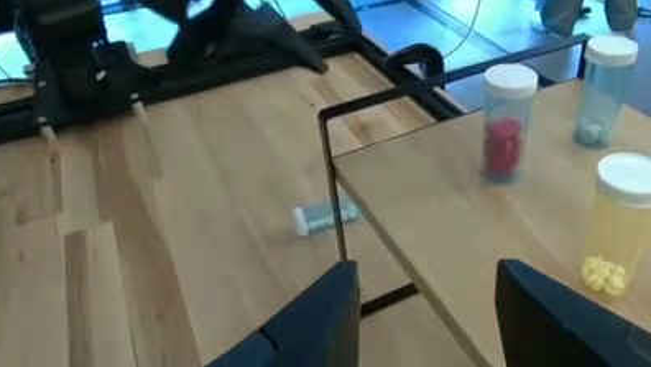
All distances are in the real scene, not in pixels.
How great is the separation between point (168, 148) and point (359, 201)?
15.58 inches

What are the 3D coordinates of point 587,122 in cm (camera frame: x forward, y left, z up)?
(30.1, -15.6, 3.6)

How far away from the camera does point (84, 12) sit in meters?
0.64

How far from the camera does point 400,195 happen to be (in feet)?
0.96

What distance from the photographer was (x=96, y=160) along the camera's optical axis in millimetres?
636

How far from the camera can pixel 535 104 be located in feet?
1.16

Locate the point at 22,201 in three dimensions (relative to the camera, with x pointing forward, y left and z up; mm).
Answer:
(586, 311, -19)

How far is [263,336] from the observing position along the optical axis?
0.07 m

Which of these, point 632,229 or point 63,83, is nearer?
point 632,229

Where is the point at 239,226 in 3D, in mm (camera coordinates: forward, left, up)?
(517, 80, -41)

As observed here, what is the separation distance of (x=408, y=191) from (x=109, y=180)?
0.41m

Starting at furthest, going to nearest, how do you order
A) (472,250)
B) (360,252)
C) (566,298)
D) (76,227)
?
(76,227) → (360,252) → (472,250) → (566,298)

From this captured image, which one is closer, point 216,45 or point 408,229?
point 408,229

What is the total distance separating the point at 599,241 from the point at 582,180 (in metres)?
0.09

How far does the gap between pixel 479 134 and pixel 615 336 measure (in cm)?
27.7

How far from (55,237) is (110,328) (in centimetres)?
14.5

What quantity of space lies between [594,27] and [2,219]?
2.92m

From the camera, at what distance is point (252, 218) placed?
1.717 feet

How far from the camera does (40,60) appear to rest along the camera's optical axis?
2.167 feet

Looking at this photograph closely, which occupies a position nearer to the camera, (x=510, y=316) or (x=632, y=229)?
(x=510, y=316)

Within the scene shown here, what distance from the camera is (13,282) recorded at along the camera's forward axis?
49.2 centimetres

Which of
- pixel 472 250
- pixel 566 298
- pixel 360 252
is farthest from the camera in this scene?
pixel 360 252

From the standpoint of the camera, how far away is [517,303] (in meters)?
0.09
